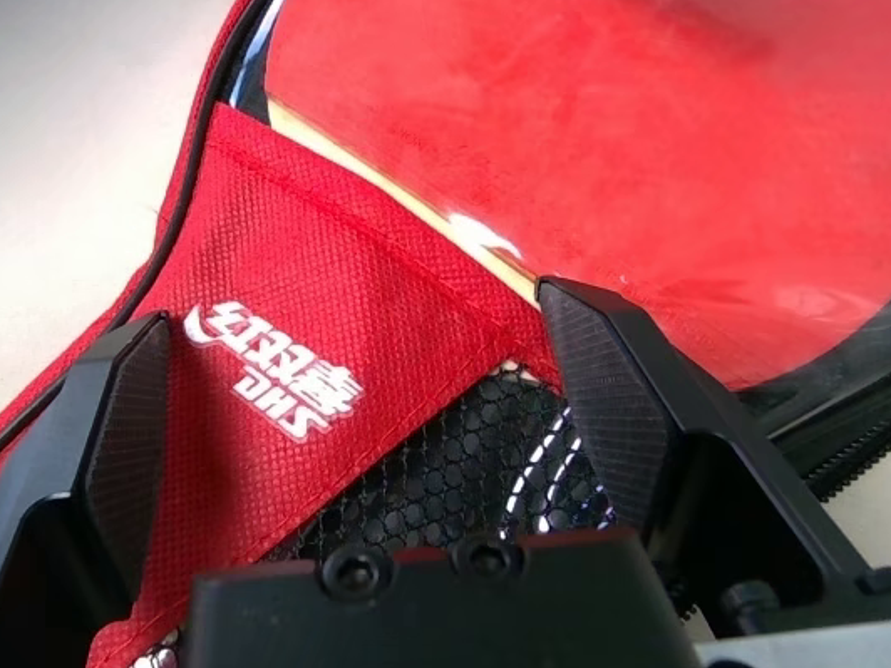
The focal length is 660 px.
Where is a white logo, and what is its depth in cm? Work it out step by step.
Location: (297, 389)
Opposite edges: (185, 321), (341, 416)
Size in pixels = √((341 − 185)² + (416 − 321)²) = 183 px
Physical size ≈ 3.8 cm
Depth = focal length × physical size ÷ size in pixels = 660 × 3.8 ÷ 183 = 13.7 cm
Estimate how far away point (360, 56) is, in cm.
15.7
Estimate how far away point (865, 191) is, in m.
0.143
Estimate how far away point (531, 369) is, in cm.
13.2
